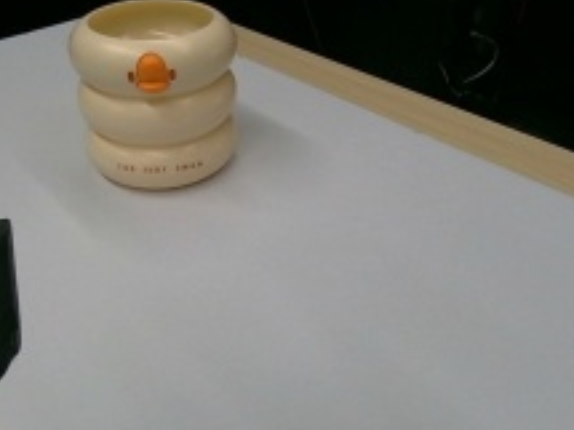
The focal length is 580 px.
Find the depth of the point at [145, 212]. approximately 35.3cm
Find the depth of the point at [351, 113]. approximately 46.6cm
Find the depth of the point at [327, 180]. approximately 38.9cm
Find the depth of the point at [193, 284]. approximately 30.5cm
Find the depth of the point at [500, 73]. approximately 161.6cm
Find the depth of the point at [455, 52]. approximately 151.1cm
